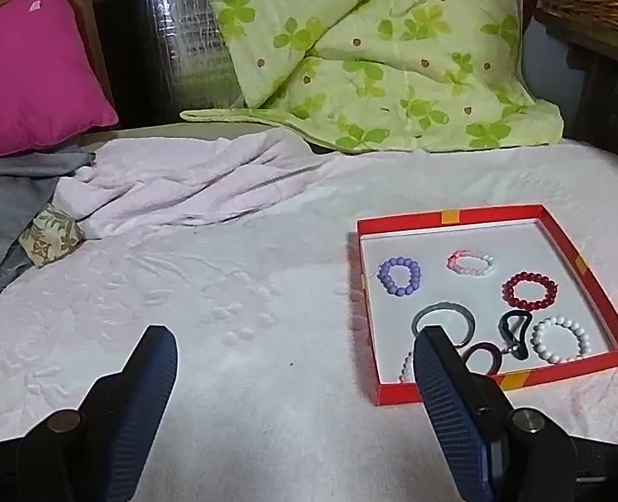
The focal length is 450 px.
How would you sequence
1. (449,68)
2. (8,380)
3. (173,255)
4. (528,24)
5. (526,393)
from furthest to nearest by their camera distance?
1. (528,24)
2. (449,68)
3. (173,255)
4. (8,380)
5. (526,393)

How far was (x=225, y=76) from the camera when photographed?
41.98 inches

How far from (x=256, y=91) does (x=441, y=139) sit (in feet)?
1.47

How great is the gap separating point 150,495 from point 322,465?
148mm

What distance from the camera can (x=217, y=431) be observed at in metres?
0.37

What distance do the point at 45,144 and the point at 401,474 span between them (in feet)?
2.72

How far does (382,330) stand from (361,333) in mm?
23

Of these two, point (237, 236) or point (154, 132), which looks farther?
point (154, 132)

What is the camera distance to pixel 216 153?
0.73 meters

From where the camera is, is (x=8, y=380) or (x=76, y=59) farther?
(x=76, y=59)

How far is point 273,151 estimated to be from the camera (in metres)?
0.74

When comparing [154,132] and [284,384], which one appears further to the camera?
[154,132]

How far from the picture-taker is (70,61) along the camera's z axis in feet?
2.43

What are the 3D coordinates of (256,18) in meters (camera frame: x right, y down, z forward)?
(-0.120, -0.541, 0.929)

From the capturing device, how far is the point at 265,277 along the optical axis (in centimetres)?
54.5

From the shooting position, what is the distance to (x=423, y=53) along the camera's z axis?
90.1 centimetres

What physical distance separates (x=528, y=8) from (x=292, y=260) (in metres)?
0.97

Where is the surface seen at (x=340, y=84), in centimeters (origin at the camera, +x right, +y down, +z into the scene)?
(7.2, -37.4, 95.0)

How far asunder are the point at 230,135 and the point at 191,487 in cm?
61.5

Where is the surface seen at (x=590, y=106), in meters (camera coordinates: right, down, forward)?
(0.849, -0.412, 1.083)

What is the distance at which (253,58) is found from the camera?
95.5 centimetres

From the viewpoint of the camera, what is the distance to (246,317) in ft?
1.61

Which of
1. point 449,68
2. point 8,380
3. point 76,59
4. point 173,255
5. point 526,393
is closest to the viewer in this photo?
point 526,393
